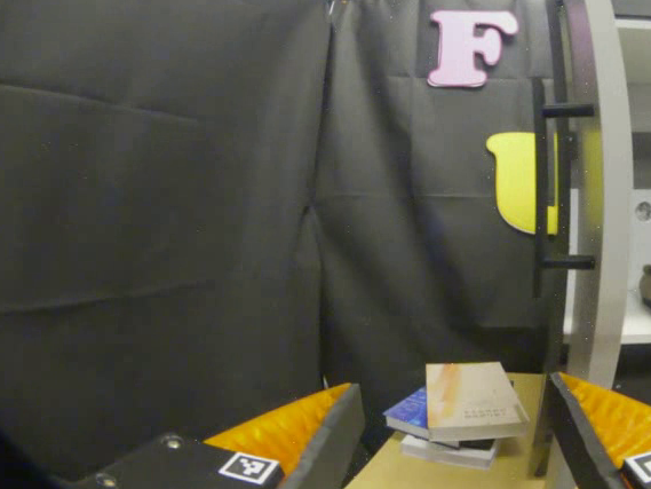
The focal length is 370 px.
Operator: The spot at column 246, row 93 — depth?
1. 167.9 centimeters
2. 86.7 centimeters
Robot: 2.
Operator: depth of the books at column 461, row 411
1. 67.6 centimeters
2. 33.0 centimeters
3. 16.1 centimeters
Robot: 1.
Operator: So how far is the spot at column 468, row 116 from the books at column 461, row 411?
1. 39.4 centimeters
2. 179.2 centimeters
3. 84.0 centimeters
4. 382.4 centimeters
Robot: 3.
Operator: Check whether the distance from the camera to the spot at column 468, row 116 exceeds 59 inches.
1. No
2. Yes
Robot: 1.
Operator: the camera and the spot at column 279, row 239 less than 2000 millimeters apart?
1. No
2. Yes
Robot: 2.
